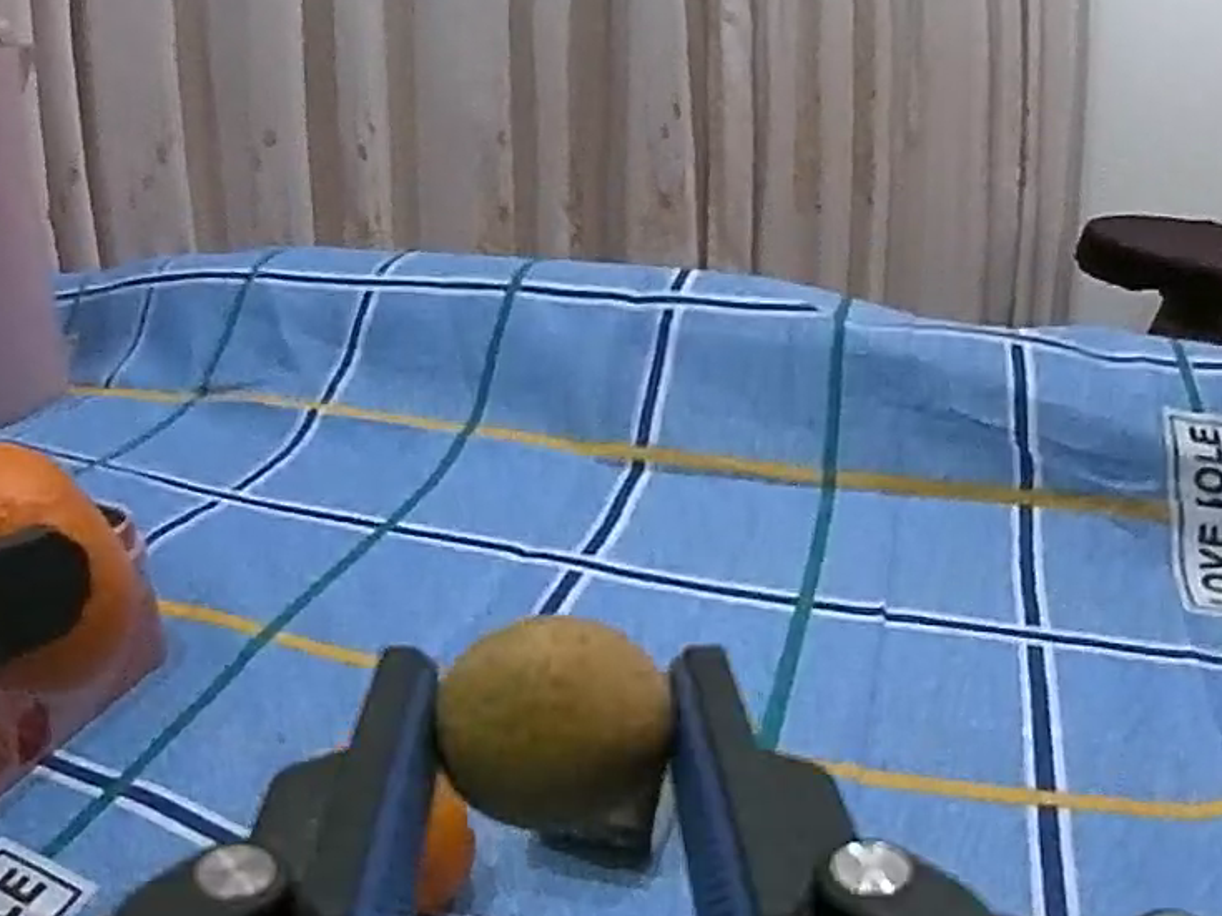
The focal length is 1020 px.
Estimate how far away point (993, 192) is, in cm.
211.5
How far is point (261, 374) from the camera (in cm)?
50.1
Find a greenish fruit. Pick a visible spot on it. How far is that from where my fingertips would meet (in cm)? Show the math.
Where the fingertips would meet: pixel (550, 703), depth ~ 12.9 cm
Greenish fruit: pixel (559, 725), depth ~ 10.4 cm
Forward = object depth - fingertip depth = 10.4 - 12.9 = -2.5 cm
Right of the fingertips ~ 0.1 cm
Down from the fingertips ~ -0.5 cm
Distance = sqrt(forward**2 + right**2 + down**2) = sqrt((-2.5)**2 + 0.1**2 + (-0.5)**2) = 2.6 cm
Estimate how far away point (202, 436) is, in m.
0.463
